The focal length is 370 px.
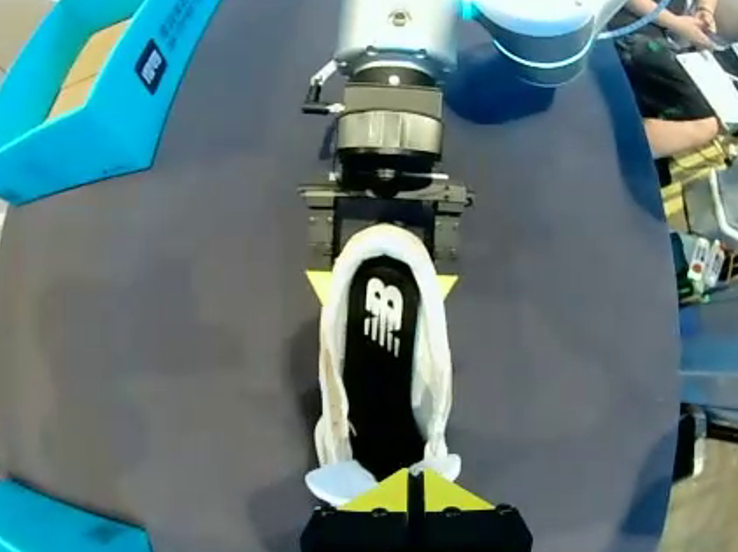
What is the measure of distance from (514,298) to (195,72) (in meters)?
0.49

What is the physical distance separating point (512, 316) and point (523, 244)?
0.251 feet

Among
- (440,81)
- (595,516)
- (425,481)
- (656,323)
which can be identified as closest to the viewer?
(425,481)

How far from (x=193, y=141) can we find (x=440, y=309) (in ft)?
1.13

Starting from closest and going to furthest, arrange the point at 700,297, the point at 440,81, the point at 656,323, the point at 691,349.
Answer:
the point at 440,81 → the point at 656,323 → the point at 691,349 → the point at 700,297

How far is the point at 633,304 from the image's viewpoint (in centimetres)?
34.3

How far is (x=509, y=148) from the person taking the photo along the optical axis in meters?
0.38

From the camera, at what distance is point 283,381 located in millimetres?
327

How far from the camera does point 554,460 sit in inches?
12.13

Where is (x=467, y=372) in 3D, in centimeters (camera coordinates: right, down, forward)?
(9.1, 8.9, 32.9)

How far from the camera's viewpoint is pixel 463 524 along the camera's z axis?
0.238 feet

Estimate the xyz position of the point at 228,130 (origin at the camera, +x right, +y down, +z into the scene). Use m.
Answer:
(-0.164, -0.170, 0.385)

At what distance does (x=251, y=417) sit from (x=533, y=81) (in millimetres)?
443

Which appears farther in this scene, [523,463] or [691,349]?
[691,349]

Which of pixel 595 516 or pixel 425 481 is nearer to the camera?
pixel 425 481

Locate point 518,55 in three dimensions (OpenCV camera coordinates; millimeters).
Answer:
(127, -211, 281)

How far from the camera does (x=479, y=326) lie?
33.8cm

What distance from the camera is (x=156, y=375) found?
0.33 metres

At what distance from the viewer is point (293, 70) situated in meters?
0.40

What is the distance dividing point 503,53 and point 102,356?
1.696 ft

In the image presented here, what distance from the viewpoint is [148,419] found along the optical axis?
31.6 centimetres

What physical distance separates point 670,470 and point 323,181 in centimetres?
53.6

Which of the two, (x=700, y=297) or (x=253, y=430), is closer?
(x=253, y=430)
